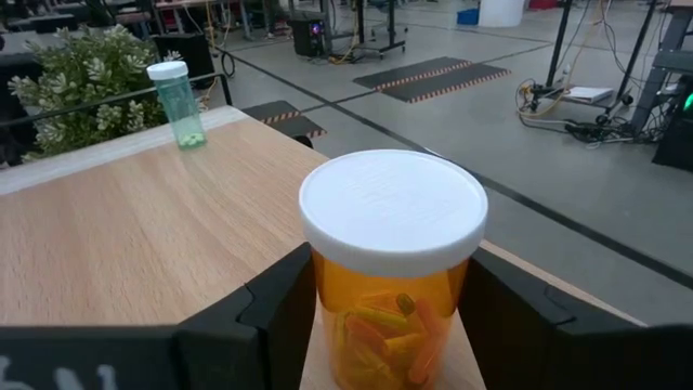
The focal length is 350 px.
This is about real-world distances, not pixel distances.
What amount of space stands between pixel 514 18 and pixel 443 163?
5.240 metres

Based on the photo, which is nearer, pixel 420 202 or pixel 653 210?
pixel 420 202

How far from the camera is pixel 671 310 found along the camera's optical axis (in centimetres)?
121.3

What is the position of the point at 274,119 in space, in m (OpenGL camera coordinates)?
(-0.630, 0.650, -2.825)

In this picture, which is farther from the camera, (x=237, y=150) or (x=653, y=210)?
(x=653, y=210)

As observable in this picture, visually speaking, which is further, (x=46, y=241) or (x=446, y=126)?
(x=446, y=126)

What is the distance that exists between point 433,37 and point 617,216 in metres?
3.649

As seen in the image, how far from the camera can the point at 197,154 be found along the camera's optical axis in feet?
0.863

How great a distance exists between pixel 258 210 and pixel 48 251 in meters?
0.108

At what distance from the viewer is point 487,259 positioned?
0.090m

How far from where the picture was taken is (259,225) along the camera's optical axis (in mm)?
183

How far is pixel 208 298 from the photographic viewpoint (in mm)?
145

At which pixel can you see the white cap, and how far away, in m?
(392, 206), 0.086 m

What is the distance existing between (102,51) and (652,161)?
259.6 centimetres

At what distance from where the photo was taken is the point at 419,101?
297.1 centimetres

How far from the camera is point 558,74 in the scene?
9.464 feet

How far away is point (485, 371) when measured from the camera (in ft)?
0.280

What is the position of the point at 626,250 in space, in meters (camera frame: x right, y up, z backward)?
(1.148, -0.210, -1.462)
